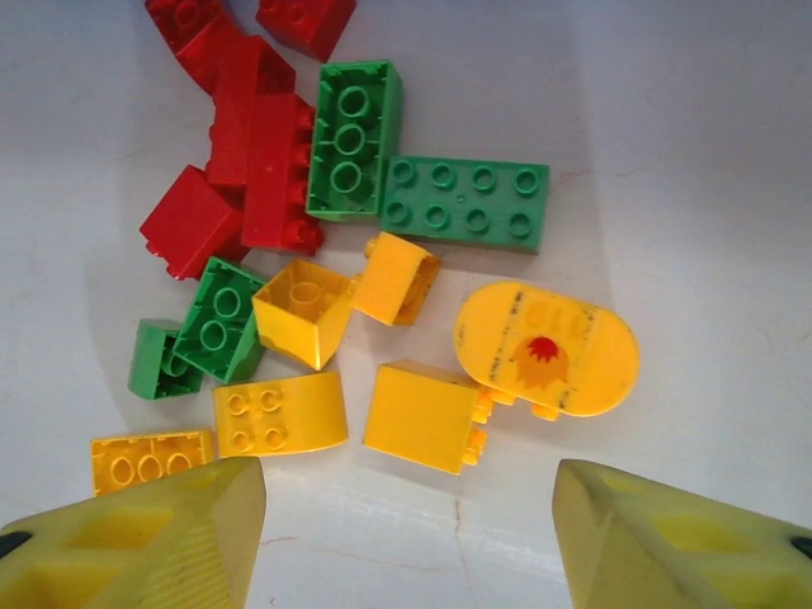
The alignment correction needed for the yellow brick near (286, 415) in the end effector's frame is 52 millimetres left and 64 millimetres down.
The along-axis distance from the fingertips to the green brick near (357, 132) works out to 149 millimetres.
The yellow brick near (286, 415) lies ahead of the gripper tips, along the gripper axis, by 97 millimetres.
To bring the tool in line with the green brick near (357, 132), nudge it left.
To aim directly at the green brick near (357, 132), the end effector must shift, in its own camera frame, up.
